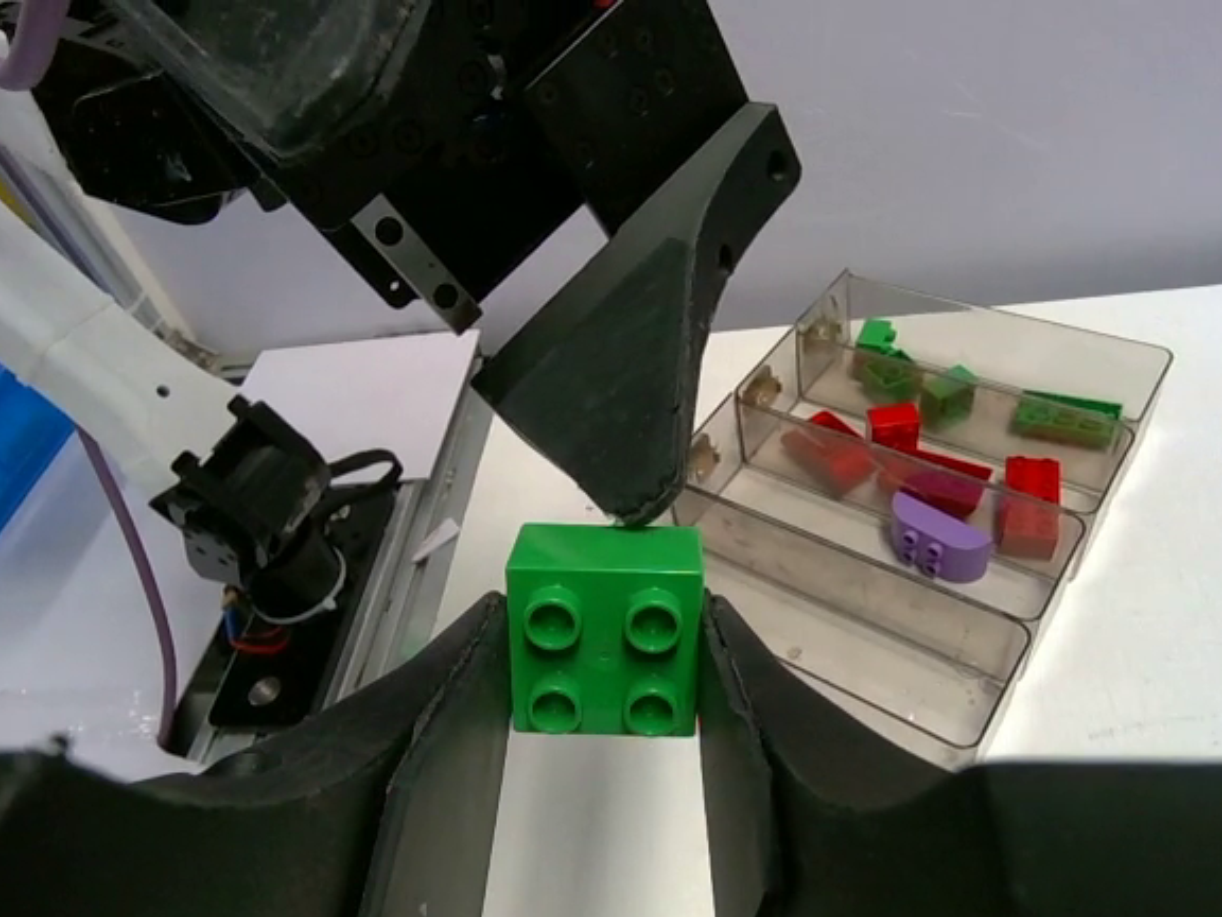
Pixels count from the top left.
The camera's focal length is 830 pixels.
**Question:** If each half of the frame held a separate inventory, which half's inventory, left or right, would contain the tray at x=1070, y=361?
[A] right
[B] left
**Answer:** [A] right

**Question:** Because of the tray at x=1070, y=361, which side of the frame is the safe lane, right or left?
[A] left
[B] right
**Answer:** [A] left

